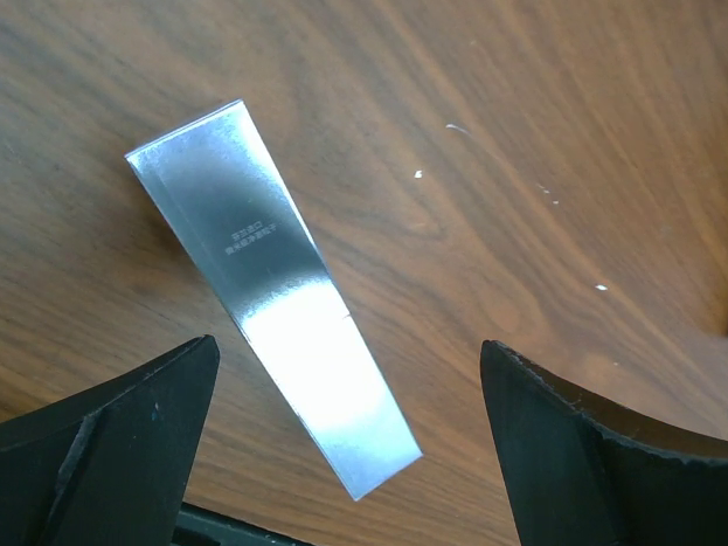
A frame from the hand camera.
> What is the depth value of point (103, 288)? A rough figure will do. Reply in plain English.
Looks like 0.18 m.
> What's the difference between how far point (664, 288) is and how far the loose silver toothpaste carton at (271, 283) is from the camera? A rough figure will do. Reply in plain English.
Point (664, 288) is farther by 0.15 m.
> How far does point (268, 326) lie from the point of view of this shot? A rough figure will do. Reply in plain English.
Its depth is about 0.16 m.
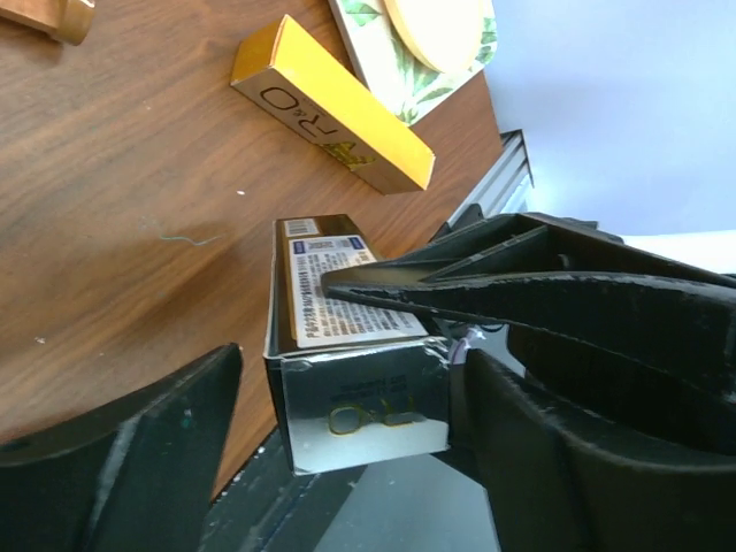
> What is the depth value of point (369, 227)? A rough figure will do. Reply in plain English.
Looks like 0.43 m.
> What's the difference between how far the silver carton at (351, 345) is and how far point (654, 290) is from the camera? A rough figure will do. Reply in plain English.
The silver carton at (351, 345) is farther by 0.02 m.
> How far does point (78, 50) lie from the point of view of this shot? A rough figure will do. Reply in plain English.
Its depth is about 0.24 m.
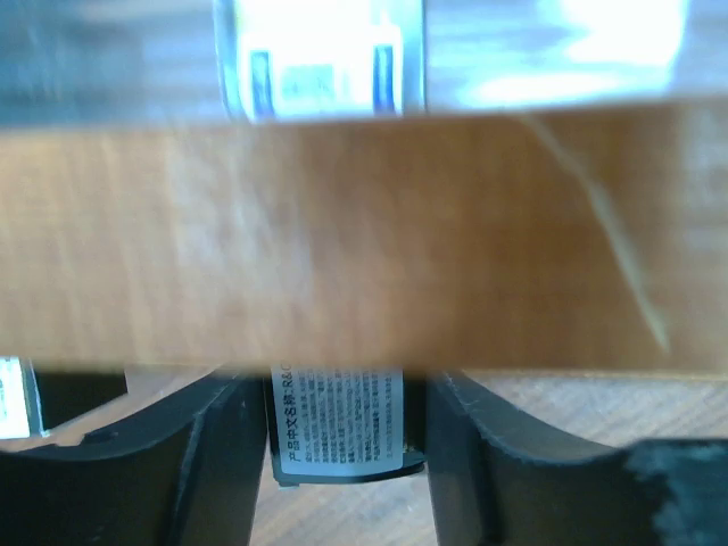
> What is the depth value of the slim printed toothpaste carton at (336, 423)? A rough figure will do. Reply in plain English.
Looks like 0.12 m.
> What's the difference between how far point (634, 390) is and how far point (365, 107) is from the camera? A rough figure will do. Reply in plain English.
Point (634, 390) is farther by 0.11 m.
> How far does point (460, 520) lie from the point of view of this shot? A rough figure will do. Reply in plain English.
Its depth is about 0.08 m.
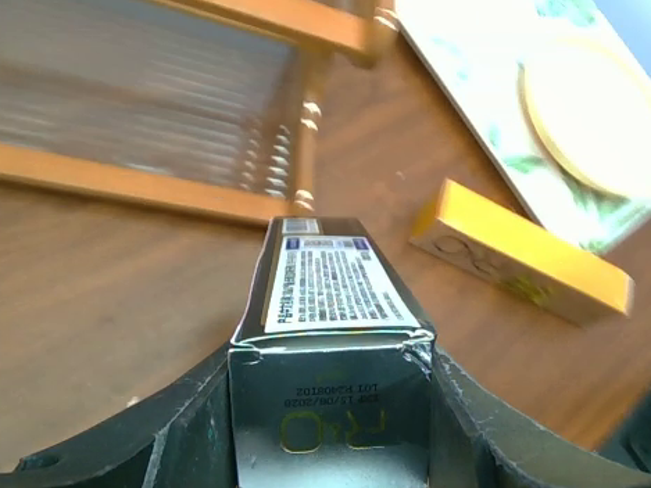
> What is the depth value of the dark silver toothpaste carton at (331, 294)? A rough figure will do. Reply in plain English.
Looks like 0.15 m.
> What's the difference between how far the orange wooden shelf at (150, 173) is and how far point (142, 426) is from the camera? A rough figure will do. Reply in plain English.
The orange wooden shelf at (150, 173) is farther by 0.28 m.
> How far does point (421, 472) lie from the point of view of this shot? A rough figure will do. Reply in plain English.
Its depth is about 0.07 m.
